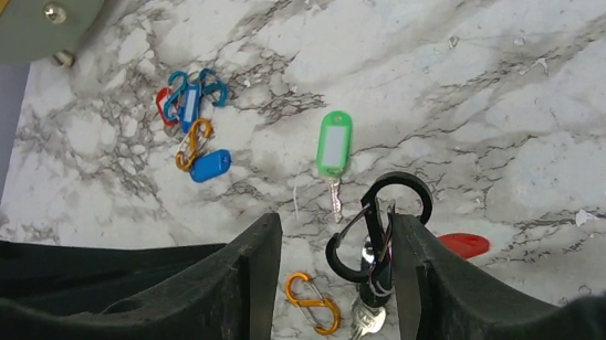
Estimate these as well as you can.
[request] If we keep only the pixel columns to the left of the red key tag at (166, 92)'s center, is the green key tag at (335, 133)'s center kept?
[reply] No
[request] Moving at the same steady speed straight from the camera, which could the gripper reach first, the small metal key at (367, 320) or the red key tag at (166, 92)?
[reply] The small metal key
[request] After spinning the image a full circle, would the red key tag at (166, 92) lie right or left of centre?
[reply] Left
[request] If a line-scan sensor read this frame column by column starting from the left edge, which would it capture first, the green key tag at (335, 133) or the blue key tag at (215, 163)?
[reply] The blue key tag
